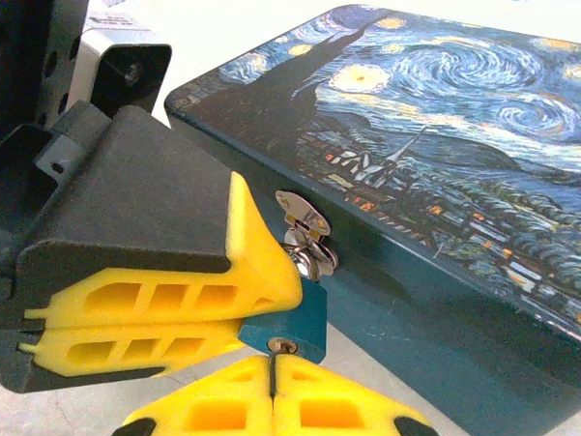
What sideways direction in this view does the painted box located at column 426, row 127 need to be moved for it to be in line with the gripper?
left
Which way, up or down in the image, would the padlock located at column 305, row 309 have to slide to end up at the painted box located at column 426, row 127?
up
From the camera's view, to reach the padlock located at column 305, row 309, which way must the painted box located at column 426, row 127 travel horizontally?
left
